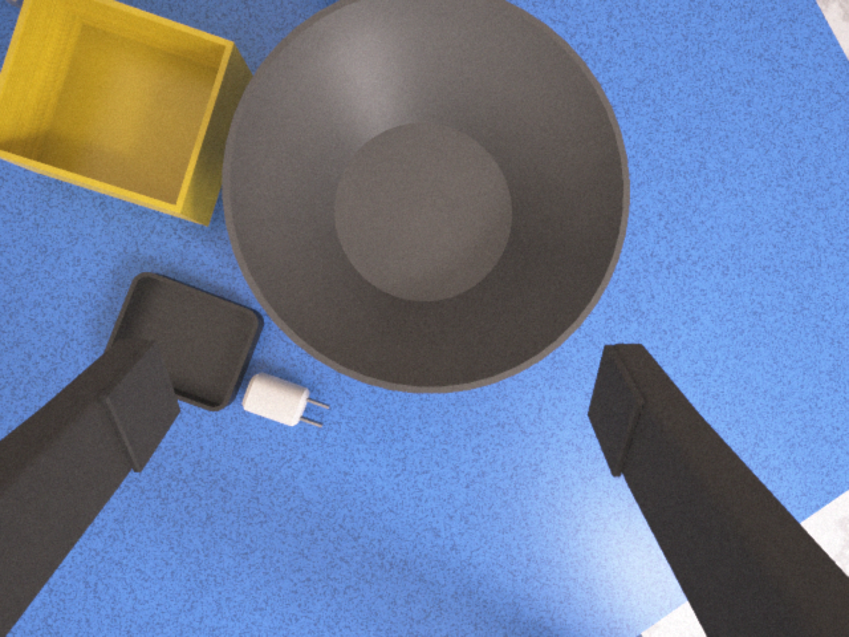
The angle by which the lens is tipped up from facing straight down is 4 degrees.
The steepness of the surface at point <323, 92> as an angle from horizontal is 50 degrees.
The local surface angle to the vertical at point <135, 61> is 90 degrees.
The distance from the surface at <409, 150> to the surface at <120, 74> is 0.19 m.
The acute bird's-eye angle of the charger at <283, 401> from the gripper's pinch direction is 20 degrees.
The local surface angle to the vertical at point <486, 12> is 31 degrees.
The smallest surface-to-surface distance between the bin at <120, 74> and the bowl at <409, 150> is 0.03 m.
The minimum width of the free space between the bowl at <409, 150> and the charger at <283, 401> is 0.05 m.
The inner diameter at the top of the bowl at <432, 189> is 0.22 m.
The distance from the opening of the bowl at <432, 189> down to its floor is 0.06 m.
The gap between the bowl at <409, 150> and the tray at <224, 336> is 0.04 m.
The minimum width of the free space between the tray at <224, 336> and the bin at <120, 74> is 0.04 m.
